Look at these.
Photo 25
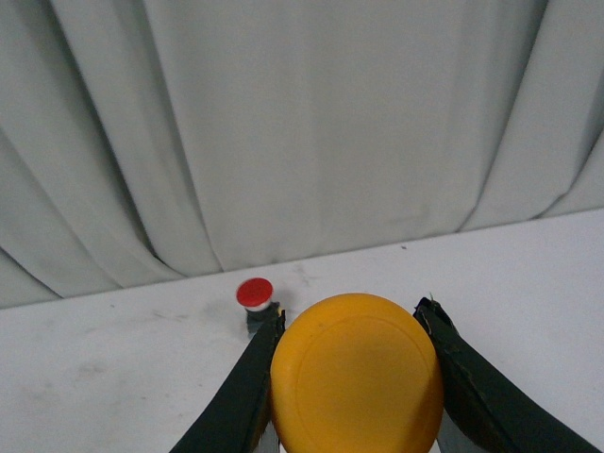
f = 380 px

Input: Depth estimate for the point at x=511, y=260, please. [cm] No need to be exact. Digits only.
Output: 47
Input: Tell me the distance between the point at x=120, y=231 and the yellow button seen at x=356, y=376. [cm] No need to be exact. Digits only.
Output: 42
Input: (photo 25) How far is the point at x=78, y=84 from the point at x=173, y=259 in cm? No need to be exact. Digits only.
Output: 23
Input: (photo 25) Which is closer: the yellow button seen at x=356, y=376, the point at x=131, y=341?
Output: yellow button seen at x=356, y=376
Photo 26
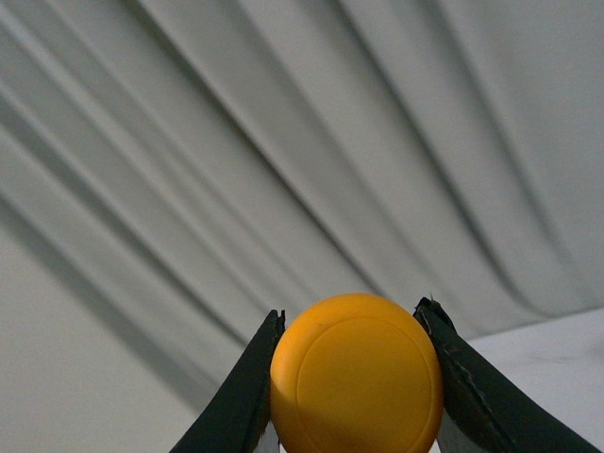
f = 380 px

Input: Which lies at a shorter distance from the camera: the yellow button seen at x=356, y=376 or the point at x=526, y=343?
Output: yellow button seen at x=356, y=376
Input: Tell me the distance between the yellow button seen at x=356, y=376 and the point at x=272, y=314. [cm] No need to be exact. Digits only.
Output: 3
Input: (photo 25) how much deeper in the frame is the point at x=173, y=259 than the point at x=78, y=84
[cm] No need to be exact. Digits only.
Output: 15
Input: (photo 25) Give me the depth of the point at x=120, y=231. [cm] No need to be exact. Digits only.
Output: 43
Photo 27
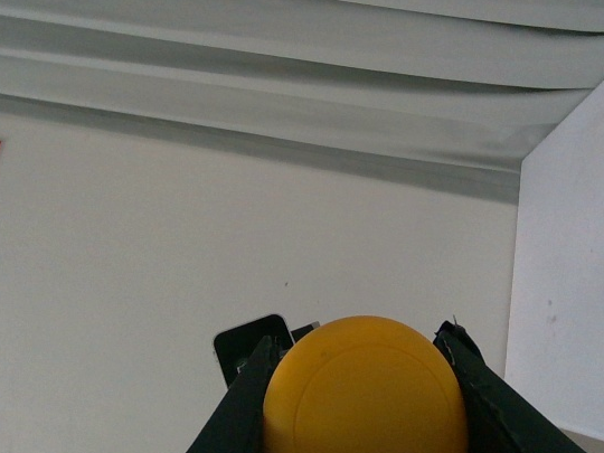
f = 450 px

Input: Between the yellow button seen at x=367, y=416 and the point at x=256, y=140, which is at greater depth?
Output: point at x=256, y=140
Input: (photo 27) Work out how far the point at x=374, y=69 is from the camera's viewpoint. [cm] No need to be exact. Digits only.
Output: 63
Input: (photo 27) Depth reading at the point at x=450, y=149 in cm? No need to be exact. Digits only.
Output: 85
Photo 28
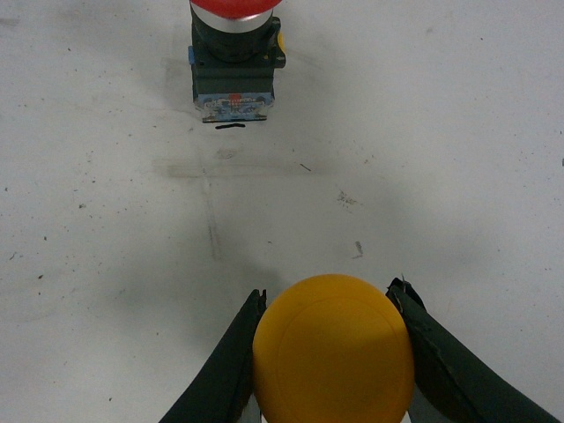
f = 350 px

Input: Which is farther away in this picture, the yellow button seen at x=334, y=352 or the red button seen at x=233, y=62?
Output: red button
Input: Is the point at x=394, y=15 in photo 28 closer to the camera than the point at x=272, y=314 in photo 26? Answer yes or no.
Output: No.
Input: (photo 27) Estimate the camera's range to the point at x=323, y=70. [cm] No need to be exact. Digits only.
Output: 66
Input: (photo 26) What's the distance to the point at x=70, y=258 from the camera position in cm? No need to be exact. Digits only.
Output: 80
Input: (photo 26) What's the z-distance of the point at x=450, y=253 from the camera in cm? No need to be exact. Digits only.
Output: 48
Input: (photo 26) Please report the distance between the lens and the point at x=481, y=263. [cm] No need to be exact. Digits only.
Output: 47
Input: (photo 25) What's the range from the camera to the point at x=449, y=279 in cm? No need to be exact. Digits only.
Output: 46
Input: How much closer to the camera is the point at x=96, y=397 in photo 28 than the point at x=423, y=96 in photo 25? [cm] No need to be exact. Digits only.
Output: 22
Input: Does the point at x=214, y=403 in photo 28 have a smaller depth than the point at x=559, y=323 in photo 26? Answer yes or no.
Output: Yes.
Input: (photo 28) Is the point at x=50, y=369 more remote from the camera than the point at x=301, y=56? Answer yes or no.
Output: No.
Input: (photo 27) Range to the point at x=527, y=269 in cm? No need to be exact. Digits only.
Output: 76
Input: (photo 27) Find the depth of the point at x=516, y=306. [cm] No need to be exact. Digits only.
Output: 78
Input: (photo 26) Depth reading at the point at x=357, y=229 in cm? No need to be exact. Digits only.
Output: 51
